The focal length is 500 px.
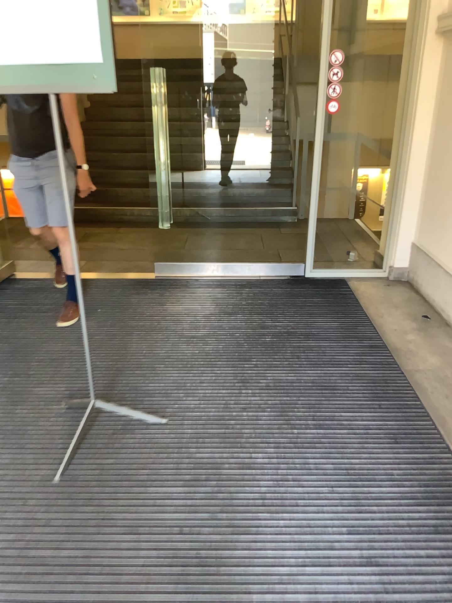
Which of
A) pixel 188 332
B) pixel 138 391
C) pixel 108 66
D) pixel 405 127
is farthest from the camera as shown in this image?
pixel 405 127

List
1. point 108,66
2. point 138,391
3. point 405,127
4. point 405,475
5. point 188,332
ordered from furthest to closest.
point 405,127
point 188,332
point 138,391
point 405,475
point 108,66

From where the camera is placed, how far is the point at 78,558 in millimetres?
1654

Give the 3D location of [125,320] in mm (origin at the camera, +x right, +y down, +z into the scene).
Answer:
(-666, 169, 3340)

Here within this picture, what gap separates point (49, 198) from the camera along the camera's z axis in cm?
322

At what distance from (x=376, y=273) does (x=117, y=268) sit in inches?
84.4

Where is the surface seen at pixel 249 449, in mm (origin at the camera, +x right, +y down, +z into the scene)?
(104, 660, 2143)

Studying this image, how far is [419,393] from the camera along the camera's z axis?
2516mm

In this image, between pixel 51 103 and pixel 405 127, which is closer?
pixel 51 103

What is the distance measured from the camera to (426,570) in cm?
161

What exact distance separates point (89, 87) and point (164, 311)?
199 centimetres

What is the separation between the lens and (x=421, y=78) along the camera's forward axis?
349 cm

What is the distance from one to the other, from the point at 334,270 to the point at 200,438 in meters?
2.33

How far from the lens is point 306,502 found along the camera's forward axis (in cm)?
187

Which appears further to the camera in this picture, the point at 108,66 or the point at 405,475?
the point at 405,475

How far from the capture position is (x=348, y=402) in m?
2.46

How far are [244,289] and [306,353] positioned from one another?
3.47 feet

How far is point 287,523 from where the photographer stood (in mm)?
1779

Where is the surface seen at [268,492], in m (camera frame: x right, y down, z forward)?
(0.17, 0.75, 1.92)

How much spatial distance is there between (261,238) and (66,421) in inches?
118

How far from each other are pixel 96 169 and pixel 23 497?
11.2ft

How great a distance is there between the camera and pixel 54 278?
12.5 ft
